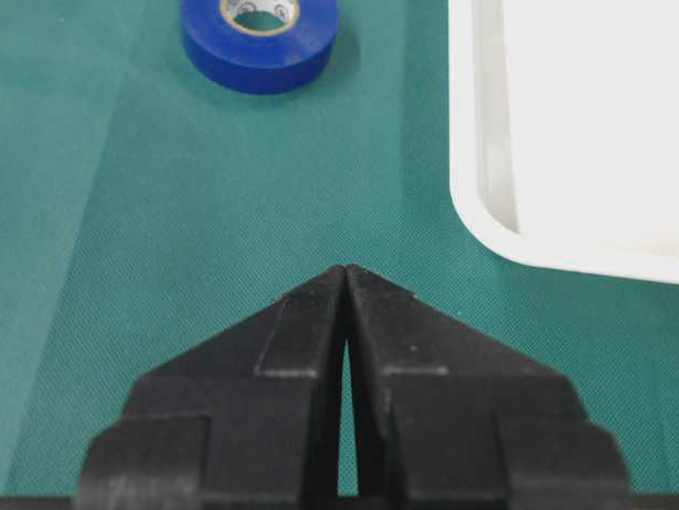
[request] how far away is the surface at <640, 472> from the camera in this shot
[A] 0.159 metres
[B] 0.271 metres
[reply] B
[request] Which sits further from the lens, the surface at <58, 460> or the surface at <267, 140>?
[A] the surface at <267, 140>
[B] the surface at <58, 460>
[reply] A
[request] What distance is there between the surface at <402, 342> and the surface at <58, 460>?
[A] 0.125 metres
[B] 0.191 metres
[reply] B
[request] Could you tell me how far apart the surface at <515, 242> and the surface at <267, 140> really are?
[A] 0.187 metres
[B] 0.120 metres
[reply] B
